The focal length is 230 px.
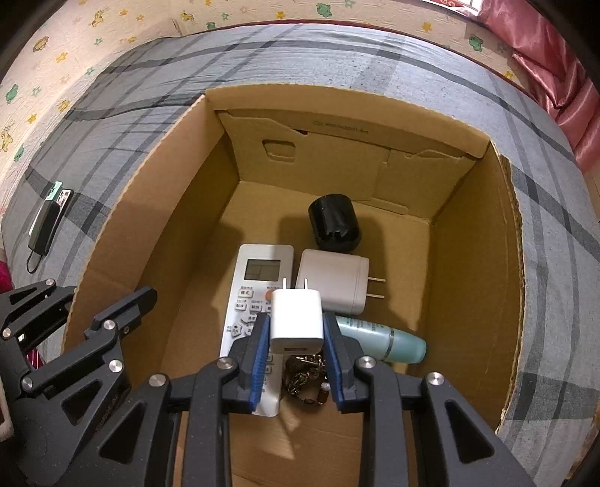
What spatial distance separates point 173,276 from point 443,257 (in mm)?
224

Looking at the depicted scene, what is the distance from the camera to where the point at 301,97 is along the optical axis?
12.8 centimetres

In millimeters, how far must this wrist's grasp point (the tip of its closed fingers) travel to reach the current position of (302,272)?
45

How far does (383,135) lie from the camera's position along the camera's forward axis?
0.442 feet

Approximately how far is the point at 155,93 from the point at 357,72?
48.1 centimetres

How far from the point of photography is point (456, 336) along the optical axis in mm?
111

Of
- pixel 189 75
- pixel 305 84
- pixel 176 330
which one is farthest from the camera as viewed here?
pixel 189 75

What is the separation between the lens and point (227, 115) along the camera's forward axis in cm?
15.7

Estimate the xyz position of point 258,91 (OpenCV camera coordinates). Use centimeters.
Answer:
(-2.6, -12.0, 13.0)

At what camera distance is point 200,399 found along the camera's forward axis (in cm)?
5.8

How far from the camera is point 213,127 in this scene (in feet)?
0.519

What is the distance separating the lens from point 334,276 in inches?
6.33

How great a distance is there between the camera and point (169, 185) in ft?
0.446

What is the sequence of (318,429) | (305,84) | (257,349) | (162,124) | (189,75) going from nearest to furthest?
(257,349) → (305,84) → (318,429) → (162,124) → (189,75)

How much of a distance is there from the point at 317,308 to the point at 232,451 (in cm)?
15.5

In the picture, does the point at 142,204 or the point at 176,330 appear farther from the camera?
the point at 176,330

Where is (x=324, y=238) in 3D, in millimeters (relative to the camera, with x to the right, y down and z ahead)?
(21, -16, 171)

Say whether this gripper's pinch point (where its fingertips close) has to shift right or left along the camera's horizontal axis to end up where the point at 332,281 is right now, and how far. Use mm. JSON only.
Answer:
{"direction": "right", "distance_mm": 24}

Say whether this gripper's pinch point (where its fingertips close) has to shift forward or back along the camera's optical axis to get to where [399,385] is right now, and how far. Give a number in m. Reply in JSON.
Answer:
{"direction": "back", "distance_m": 0.060}

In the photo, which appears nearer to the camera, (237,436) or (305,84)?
(305,84)

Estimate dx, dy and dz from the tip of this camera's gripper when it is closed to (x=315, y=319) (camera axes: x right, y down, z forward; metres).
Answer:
(0.009, -0.006, -0.015)

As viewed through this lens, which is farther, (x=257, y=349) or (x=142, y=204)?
(x=142, y=204)

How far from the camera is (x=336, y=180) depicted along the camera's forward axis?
195 mm

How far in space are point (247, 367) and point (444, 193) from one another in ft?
0.622

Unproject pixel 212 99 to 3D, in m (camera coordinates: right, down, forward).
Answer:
(-0.067, -0.127, 0.142)

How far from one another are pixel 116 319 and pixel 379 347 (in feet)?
0.556

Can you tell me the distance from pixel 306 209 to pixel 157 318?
0.166 metres
